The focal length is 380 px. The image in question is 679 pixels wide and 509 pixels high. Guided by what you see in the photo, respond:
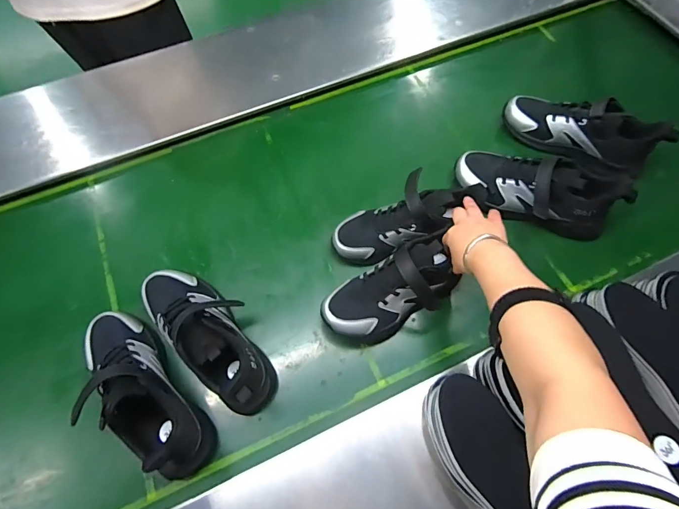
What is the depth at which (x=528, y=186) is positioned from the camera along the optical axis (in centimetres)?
59.8

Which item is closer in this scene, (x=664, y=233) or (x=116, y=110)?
(x=664, y=233)

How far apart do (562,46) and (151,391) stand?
0.97 meters

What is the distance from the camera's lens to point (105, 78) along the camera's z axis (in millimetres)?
711

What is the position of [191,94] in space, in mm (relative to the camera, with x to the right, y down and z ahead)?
(-299, -324, 751)

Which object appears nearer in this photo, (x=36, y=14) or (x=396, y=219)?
(x=396, y=219)

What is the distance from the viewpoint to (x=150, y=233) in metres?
0.64

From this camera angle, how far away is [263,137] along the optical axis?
27.94 inches

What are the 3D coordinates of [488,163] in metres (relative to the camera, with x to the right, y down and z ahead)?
(0.245, -0.151, 0.631)

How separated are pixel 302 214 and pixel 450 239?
0.26 m

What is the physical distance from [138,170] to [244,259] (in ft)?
0.88

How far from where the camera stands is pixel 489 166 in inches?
24.76

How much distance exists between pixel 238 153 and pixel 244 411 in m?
0.44

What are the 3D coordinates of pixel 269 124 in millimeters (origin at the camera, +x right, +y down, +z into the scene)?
(-136, -252, 725)

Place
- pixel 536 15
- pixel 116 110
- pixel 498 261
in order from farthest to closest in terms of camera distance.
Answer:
pixel 536 15 → pixel 116 110 → pixel 498 261

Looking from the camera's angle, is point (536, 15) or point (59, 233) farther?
point (536, 15)

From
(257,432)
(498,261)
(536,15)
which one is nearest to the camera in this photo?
(498,261)

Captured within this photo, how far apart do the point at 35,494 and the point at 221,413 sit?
25.0 cm

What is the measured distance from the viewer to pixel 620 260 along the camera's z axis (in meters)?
0.62

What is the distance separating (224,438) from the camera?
0.52 m

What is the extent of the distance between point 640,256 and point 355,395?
0.50m

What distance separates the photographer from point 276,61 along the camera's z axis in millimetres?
745

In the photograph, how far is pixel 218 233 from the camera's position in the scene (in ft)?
2.11
